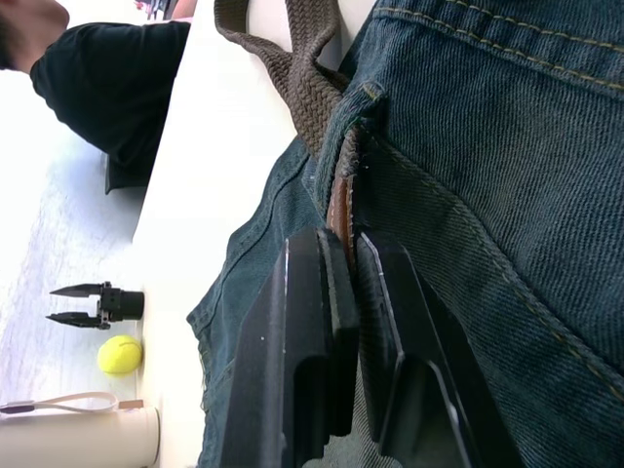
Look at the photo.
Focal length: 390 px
Check whether the distance from the camera to the spot at pixel column 591, row 60 exceeds 52 millimetres.
A. Yes
B. No
A
Tell me the distance between the spot at pixel column 537, row 84 and the spot at pixel column 331, row 259.
A. 120 millimetres
B. 68 millimetres
B
What's the distance from my viewpoint to the spot at pixel column 474, row 178?
A. 24 millimetres
B. 49 millimetres
C. 101 millimetres
C
What depth would a depth sensor at the camera report for the spot at pixel column 560, row 66?
A. 209 millimetres
B. 135 millimetres
C. 87 millimetres
D. 56 millimetres
C
Depth of the spot at pixel column 537, row 84 from the viewer?
A. 45 millimetres
B. 382 millimetres
C. 187 millimetres
D. 92 millimetres
D
Find the difference in distance from the camera, the spot at pixel column 420, row 175 versus the spot at pixel column 331, row 259.
A. 129 millimetres
B. 67 millimetres
C. 34 millimetres
C
Please compute the straight-line distance between the spot at pixel column 420, row 175 and the spot at pixel column 474, row 178. (in mm)
14 millimetres
What's the depth to the spot at pixel column 524, row 112?
A. 384 millimetres
B. 190 millimetres
C. 776 millimetres
D. 94 millimetres
D
